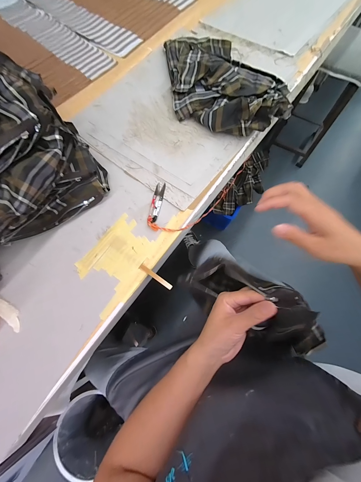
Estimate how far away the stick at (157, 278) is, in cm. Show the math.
Edge pixels: (140, 265), (171, 289)
Actual size ≈ 8.1 cm
Size in the image = √((171 − 140)² + (289 − 265)²) = 39 px
Focal length ≈ 200 px
Depth = focal length × actual size / size in the image = 200 × 8.1 / 39 = 41.5 cm
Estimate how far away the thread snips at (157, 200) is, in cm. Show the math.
Edge pixels: (163, 183), (153, 223)
Actual size ≈ 9.6 cm
Size in the image = √((163 − 153)² + (223 − 183)²) = 41 px
Depth = focal length × actual size / size in the image = 200 × 9.6 / 41 = 46.8 cm
